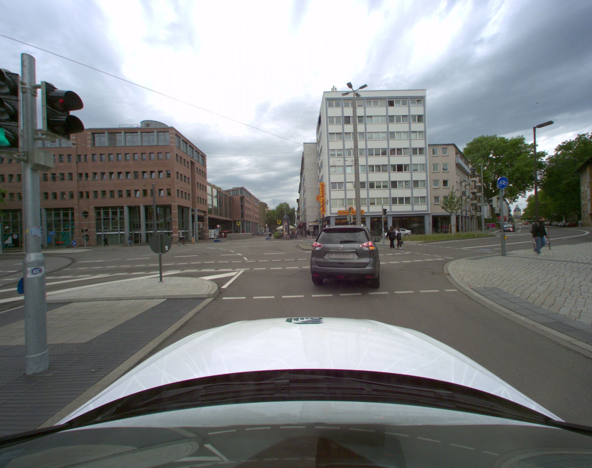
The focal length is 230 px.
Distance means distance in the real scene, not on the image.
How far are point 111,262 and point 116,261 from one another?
0.61 meters

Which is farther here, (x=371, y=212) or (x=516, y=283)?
(x=371, y=212)

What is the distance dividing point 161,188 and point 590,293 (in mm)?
46817

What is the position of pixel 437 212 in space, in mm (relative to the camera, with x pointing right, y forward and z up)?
(24777, 38879, 3751)

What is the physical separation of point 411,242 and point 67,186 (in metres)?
54.3

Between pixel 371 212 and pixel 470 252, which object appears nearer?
pixel 470 252

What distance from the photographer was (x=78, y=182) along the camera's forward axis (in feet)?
131

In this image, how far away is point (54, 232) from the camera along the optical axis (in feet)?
120

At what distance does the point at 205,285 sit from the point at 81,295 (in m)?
2.76

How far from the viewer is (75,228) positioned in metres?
39.9

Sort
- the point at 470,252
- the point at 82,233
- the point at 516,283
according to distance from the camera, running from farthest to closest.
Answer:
the point at 82,233
the point at 470,252
the point at 516,283

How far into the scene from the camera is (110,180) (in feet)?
131

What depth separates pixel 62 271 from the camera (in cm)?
1079

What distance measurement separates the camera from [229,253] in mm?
17363

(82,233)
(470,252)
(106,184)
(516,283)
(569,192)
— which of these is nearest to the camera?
(516,283)

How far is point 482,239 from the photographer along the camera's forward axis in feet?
73.6

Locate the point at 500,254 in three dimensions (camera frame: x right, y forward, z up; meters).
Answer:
(10.97, 11.87, -1.10)

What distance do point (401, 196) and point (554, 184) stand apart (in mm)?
54003

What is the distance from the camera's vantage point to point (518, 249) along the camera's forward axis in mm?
14398

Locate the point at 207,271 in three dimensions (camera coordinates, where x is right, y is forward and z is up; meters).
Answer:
(-3.44, 8.92, -1.44)

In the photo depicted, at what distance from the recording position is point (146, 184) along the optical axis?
1568 inches

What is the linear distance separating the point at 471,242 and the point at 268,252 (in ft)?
55.8
